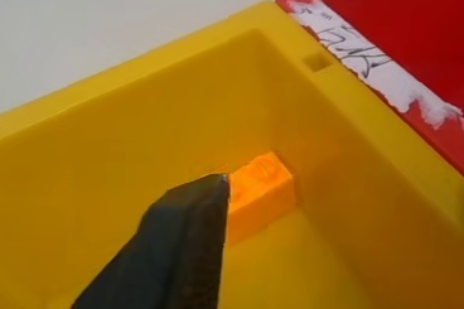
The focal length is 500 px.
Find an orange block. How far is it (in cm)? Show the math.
Position in the image: (260, 188)
Edge pixels: (235, 170), (270, 224)
Size in pixels = √((270 − 235)² + (224 − 170)²) = 64 px
Actual size ≈ 2.4 cm
Distance from the camera = focal length × actual size ÷ size in pixels = 500 × 2.4 ÷ 64 = 18.8 cm
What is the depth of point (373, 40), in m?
0.175
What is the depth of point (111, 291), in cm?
6.4
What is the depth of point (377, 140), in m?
0.119
